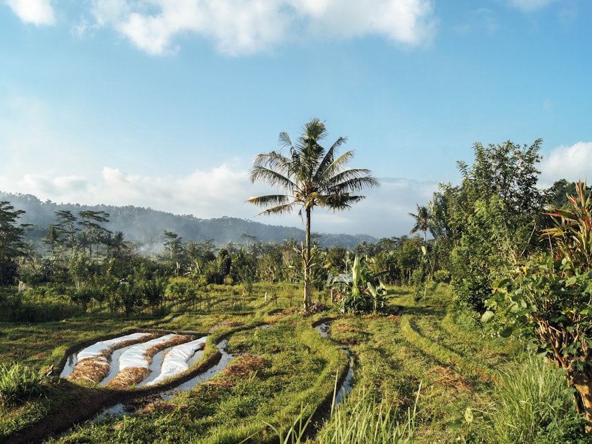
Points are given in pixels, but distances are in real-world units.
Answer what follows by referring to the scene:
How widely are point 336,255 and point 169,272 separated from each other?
2123 cm

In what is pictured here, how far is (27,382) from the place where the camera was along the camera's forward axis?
637 centimetres

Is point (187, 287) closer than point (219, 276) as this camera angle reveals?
Yes

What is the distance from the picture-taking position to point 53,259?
172 ft

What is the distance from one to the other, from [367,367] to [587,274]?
668 centimetres

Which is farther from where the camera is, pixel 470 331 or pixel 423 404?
pixel 470 331

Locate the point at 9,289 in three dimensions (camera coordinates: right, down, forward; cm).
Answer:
(-2107, 498, 2407)

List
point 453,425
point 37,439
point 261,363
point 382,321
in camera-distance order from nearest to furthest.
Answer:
point 453,425
point 37,439
point 261,363
point 382,321

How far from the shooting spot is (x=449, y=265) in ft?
55.5

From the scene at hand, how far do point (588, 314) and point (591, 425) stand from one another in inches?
53.6

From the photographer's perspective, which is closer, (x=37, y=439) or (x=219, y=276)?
(x=37, y=439)

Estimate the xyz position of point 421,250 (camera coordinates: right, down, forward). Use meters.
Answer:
(12.30, 2.80, 33.19)

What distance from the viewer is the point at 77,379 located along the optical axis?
8683 mm

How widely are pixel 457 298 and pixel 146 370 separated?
446 inches

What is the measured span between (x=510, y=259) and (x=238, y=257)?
29.8m

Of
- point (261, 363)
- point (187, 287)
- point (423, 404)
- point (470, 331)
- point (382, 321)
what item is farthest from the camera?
point (187, 287)

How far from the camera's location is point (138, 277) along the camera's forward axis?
29252mm

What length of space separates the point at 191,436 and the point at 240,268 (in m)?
29.8

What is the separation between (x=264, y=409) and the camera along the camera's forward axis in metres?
6.75

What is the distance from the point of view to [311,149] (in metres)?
17.1

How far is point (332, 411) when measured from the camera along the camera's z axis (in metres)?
2.64

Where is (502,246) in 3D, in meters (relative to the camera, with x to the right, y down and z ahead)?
(6.39, 0.76, 10.50)

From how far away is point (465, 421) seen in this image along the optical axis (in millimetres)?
4908
